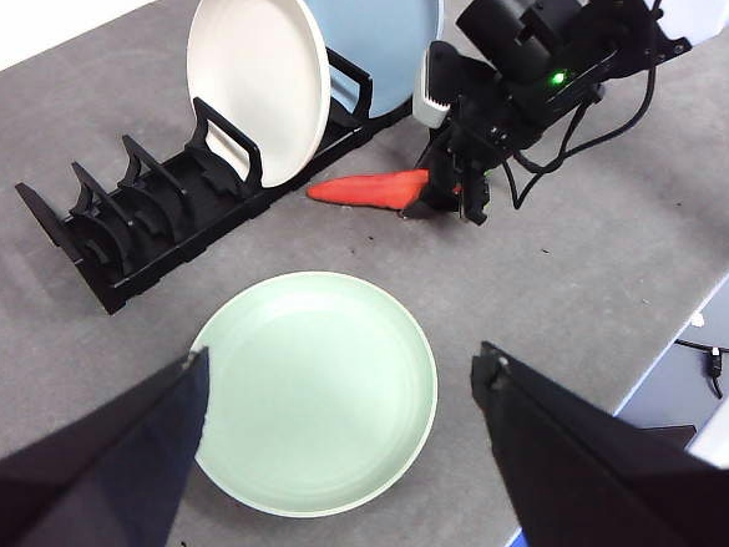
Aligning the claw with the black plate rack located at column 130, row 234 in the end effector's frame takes 7.8 inches left and 3.9 inches down.
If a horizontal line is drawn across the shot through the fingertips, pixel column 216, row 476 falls below it.
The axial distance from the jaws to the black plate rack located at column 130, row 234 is 15.0 inches.
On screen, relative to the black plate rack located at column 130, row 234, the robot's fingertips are lower.
